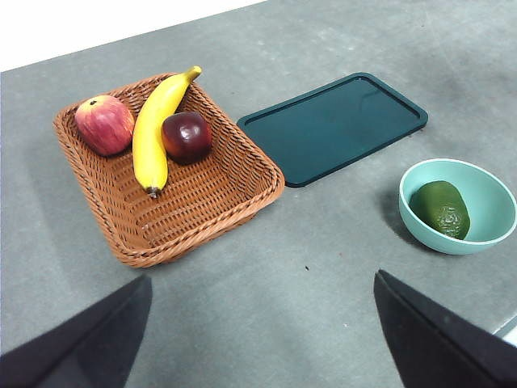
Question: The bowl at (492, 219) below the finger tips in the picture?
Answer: No.

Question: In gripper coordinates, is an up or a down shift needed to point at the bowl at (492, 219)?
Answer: Down.

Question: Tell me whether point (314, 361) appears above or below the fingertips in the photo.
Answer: Below.

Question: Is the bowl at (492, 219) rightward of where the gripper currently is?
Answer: Yes

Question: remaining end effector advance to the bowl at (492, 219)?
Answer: Approximately 27.5 cm.

